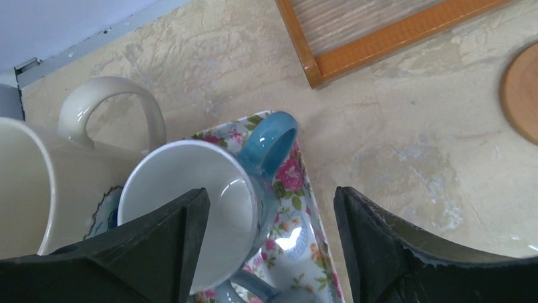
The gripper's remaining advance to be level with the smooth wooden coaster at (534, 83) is 9.7 centimeters.
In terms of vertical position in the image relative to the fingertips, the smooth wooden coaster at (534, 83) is further up.
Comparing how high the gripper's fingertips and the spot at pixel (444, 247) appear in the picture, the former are higher.
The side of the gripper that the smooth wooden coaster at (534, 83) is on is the right.
